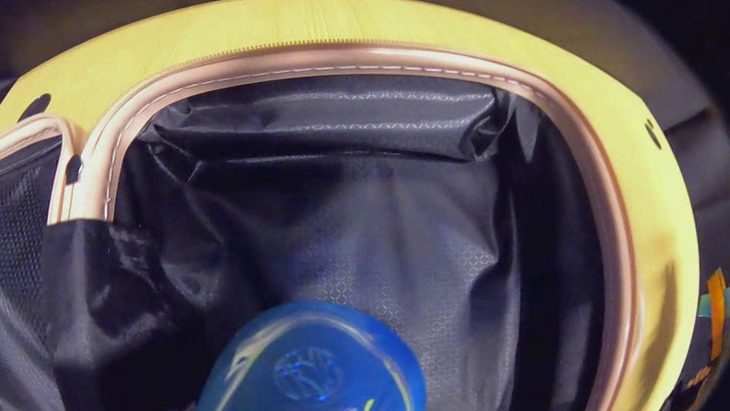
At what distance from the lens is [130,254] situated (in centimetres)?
8.5

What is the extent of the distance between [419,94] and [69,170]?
0.15 metres

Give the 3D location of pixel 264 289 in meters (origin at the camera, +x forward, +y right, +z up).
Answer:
(0.123, -0.045, -0.043)

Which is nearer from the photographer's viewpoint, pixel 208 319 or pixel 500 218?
pixel 208 319

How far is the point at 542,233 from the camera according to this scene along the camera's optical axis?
13.6cm

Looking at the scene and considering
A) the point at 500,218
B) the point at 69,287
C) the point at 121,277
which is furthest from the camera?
the point at 500,218

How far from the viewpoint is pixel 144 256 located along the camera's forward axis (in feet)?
0.30

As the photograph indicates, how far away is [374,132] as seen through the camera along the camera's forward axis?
13.7 cm

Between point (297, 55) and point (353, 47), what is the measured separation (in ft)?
0.07

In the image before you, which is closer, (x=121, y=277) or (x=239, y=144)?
(x=121, y=277)

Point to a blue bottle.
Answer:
(307, 405)

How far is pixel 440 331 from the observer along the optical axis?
132mm

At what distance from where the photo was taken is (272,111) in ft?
0.39

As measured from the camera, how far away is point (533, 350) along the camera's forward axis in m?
0.12

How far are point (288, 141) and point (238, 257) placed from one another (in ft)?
0.22

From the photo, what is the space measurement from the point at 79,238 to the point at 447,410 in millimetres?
190

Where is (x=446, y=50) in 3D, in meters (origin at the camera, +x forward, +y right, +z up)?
(0.107, 0.038, 0.076)

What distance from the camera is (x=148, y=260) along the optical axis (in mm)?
94
